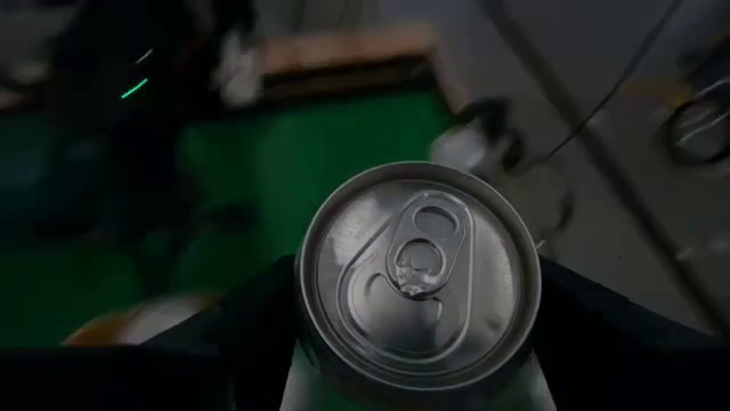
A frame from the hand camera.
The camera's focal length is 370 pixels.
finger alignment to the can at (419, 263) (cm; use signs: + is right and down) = 0.2, -1.4
